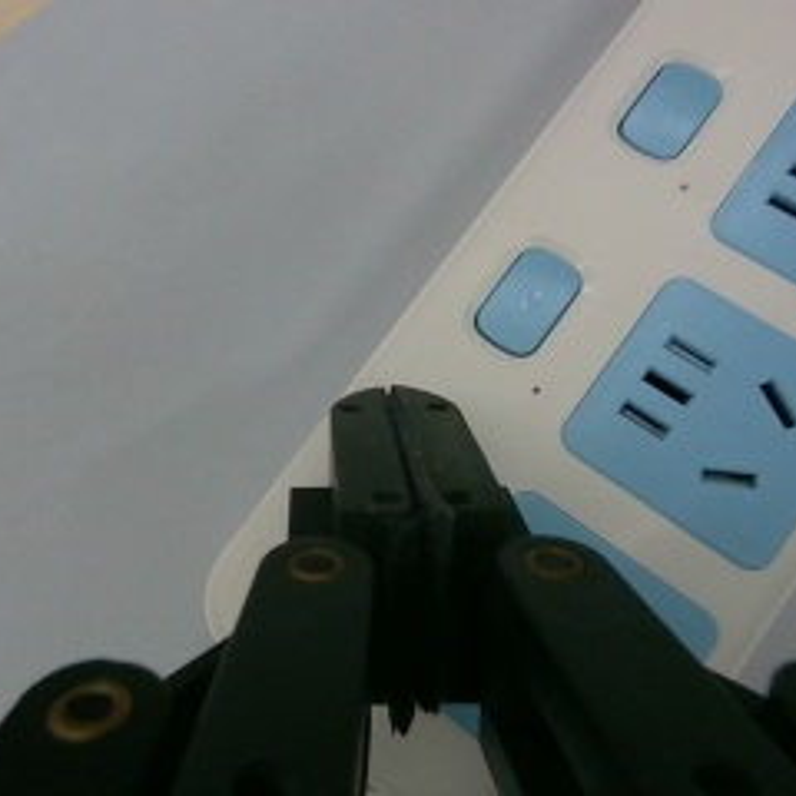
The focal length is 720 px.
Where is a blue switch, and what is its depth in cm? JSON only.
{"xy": [525, 303], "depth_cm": 11.7}
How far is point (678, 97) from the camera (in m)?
0.122
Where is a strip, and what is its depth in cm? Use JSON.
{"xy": [691, 283], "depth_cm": 11.4}
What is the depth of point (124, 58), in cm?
18.2
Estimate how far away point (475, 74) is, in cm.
16.6
